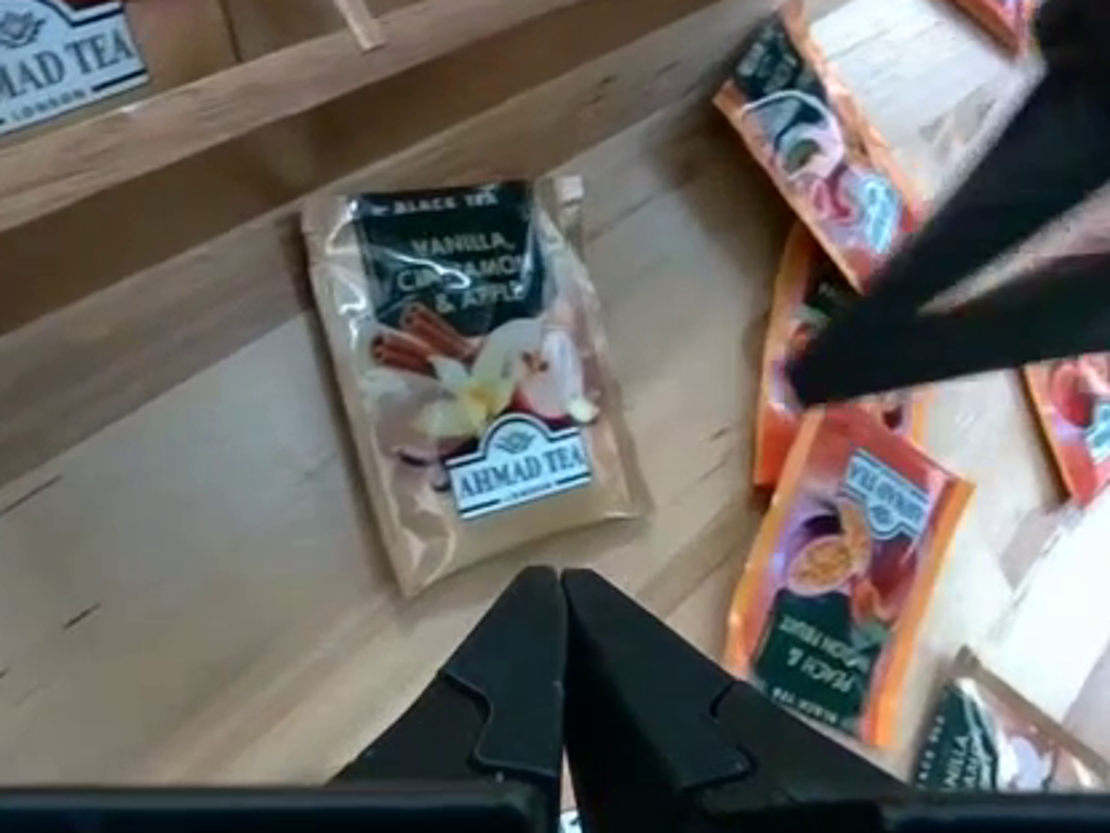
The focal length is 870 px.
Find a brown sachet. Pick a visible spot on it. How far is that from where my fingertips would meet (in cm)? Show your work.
Where the fingertips would meet: pixel (571, 616), depth ~ 11.0 cm
Brown sachet: pixel (452, 284), depth ~ 17.4 cm
Forward = object depth - fingertip depth = 17.4 - 11.0 = 6.4 cm
Right of the fingertips ~ -1.8 cm
Down from the fingertips ~ -5.6 cm
Total distance = sqrt(forward**2 + right**2 + down**2) = sqrt(6.4**2 + (-1.8)**2 + (-5.6)**2) = 8.7 cm
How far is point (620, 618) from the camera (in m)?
0.089
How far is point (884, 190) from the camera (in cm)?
24.4
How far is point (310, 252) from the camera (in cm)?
16.2
